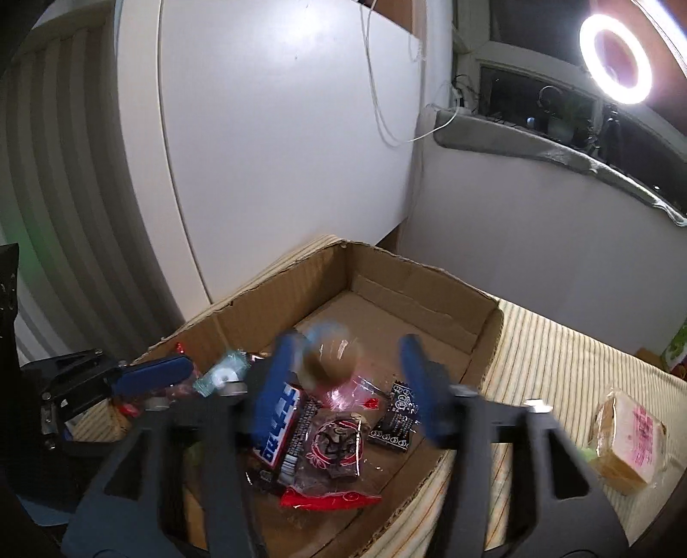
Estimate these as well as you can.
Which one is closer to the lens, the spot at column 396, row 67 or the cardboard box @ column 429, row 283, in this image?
the cardboard box @ column 429, row 283
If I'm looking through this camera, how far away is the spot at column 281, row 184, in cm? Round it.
31 cm
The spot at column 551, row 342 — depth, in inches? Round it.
8 in
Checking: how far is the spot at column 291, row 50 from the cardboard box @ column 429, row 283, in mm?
302 mm
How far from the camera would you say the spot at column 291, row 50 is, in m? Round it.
0.22 m
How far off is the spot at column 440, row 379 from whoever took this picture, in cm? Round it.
7 cm
